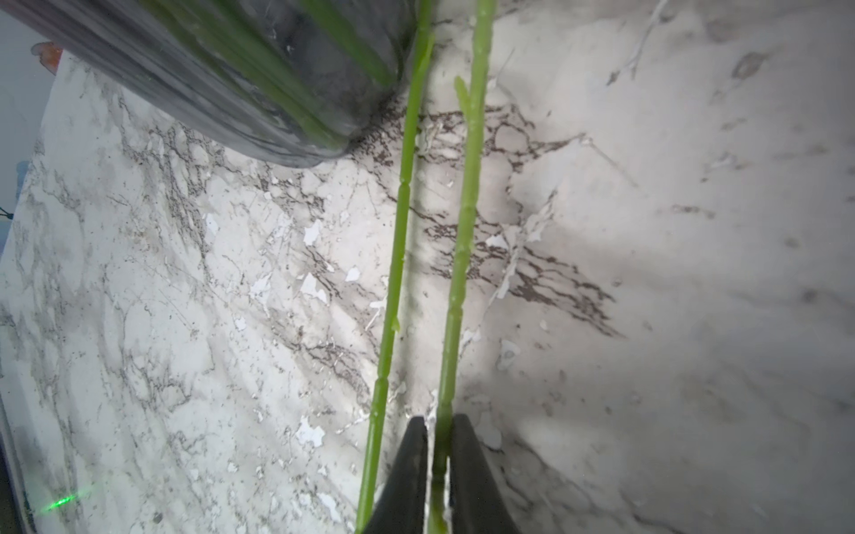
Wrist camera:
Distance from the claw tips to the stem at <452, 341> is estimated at 1 inch.
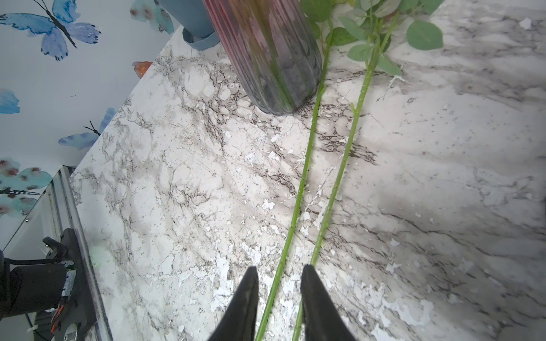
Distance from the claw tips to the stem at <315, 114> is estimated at 8 inches.
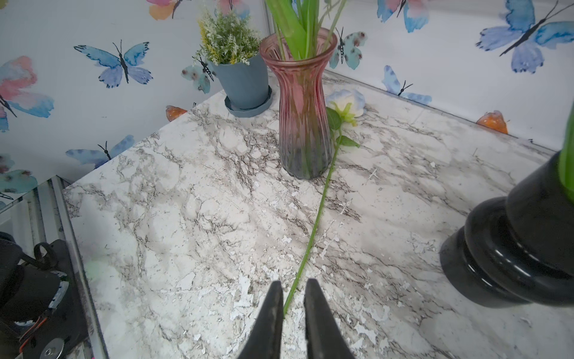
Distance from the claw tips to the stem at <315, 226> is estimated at 10 inches.
